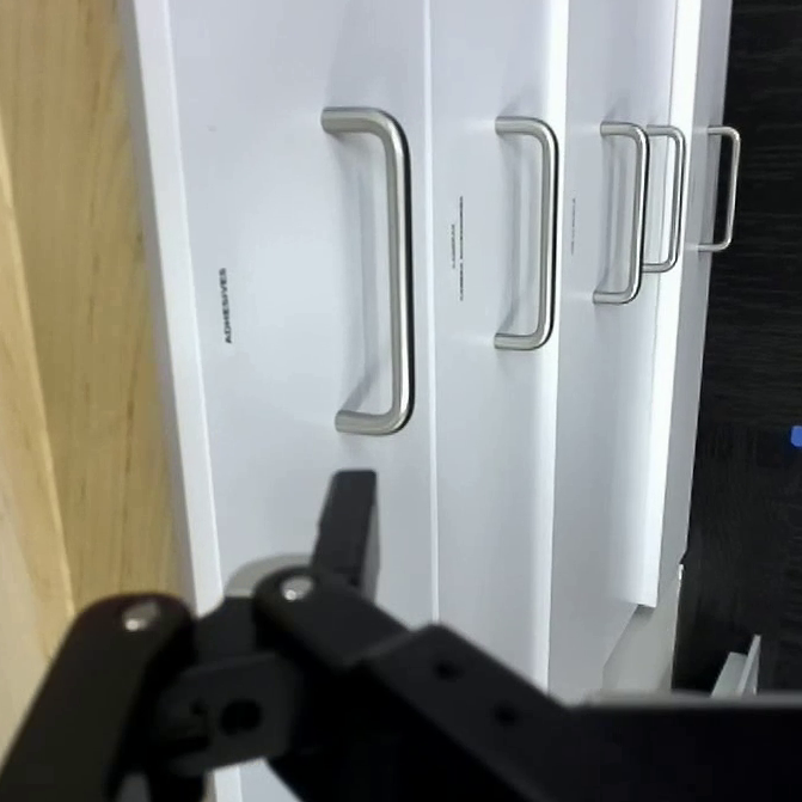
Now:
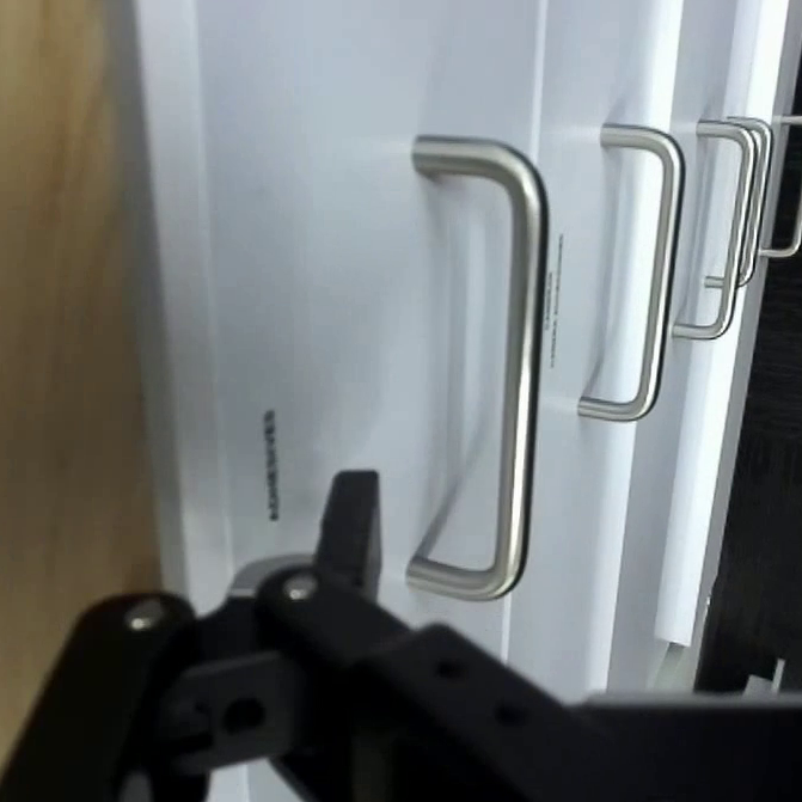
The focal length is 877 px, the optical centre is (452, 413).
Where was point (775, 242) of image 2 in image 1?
[714, 240]
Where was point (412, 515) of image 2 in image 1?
[339, 379]
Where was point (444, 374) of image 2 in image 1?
[358, 280]
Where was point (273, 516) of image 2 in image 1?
[227, 340]
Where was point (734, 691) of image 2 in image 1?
[718, 675]
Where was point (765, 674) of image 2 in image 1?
[742, 650]
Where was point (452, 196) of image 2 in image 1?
[354, 150]
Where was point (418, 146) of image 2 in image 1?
[326, 114]
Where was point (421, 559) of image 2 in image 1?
[345, 412]
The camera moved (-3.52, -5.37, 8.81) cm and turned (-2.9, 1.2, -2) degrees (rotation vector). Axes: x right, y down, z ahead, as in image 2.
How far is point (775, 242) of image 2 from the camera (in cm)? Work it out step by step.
Same point in image 1: (714, 240)
Lens distortion: small
Corrected for the turn = (714, 240) rotated by (2.9, -1.2, 2) degrees = (704, 204)
Disparity in x = 704 - 775 = -71 px
Pixels from centre = 704 - 452 = 252 px
Depth = (focal length · move right - pixels from centre · move ahead) / disparity = (877 · (-3.52) - 252 · 8.81) / (-71) = (-3087.04 - 2220.12) / (-71) = -5307.16 / (-71) = 74.7 cm
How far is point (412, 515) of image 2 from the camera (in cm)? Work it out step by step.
Same point in image 1: (339, 379)
Lens distortion: small
Corrected for the turn = (339, 379) rotated by (2.9, -1.2, 2) degrees = (322, 330)
Disparity in y = 330 - 515 = -185 px
Pixels from centre = 330 - 413 = -83 px
Depth = (focal length · move down - pixels from centre · move ahead) / disparity = (877 · (-5.37) - (-83) · 8.81) / (-185) = (-4709.49 - (-731.23)) / (-185) = -3978.26 / (-185) = 21.5 cm
